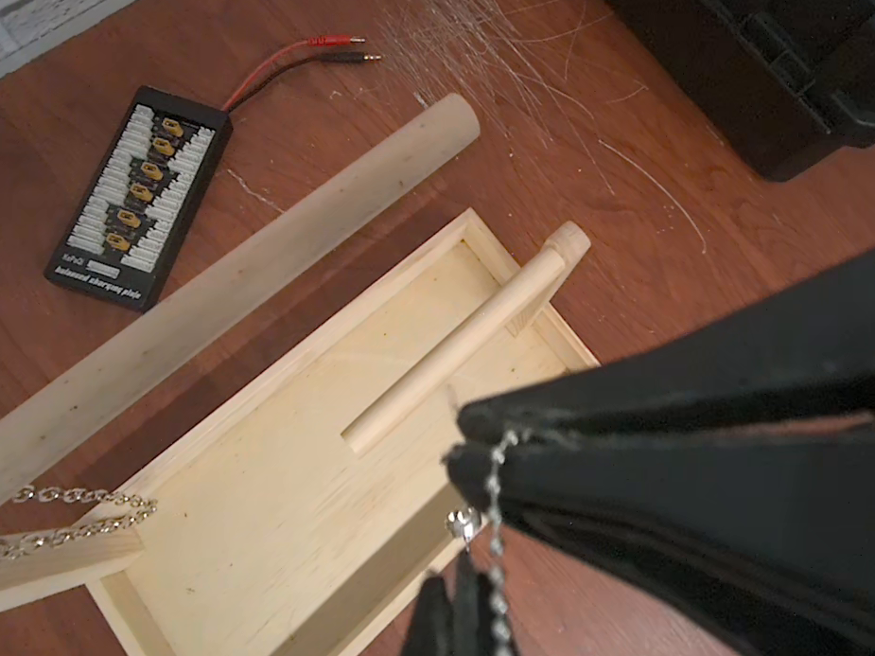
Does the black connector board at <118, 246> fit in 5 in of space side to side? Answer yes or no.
yes
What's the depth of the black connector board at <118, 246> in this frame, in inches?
~16.7 in
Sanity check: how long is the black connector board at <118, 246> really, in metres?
~0.141 m
